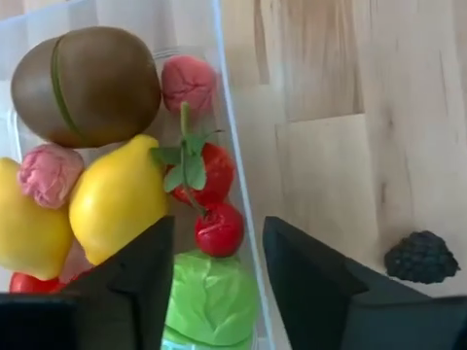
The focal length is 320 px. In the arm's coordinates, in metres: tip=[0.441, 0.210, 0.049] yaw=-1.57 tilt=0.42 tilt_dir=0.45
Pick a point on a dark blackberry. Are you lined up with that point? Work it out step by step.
Dark blackberry: at (421, 257)
Spot straight below the gripper: (231, 225)
Gap right in the picture ~ 0.079 m
Gap up in the picture ~ -0.015 m
Picture right, in the arm's axes = (cos(yaw), sin(yaw)) = (cos(-1.57), sin(-1.57)) = (0.001, -1.000)
Picture up, in the arm's axes = (-sin(yaw), cos(yaw)) = (1.000, 0.001)
Move = gap right * picture right + gap up * picture up = 0.079 * (0.001, -1.000) + (-0.015) * (1.000, 0.001) = (-0.015, -0.079) m
Goal = tip + move = (0.441, 0.210) + (-0.015, -0.079) = (0.426, 0.131) m
Length of the move = sqrt((-0.015)**2 + (-0.079)**2) = 0.080 m
Lined up (within 0.02 m)? 0.080 >= 0.02, so no
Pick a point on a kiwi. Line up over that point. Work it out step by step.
Kiwi: at (86, 87)
Spot straight below the gripper: (231, 225)
Gap right in the picture ~ -0.054 m
Gap up in the picture ~ 0.055 m
Picture right, in the arm's axes = (cos(yaw), sin(yaw)) = (cos(-1.57), sin(-1.57)) = (0.001, -1.000)
Picture up, in the arm's axes = (-sin(yaw), cos(yaw)) = (1.000, 0.001)
Move = gap right * picture right + gap up * picture up = -0.054 * (0.001, -1.000) + 0.055 * (1.000, 0.001) = (0.055, 0.054) m
Goal = tip + move = (0.441, 0.210) + (0.055, 0.054) = (0.496, 0.264) m
Length of the move = sqrt(0.055**2 + 0.054**2) = 0.077 m
Already lined up (within 0.02 m)? 0.077 >= 0.02, so no
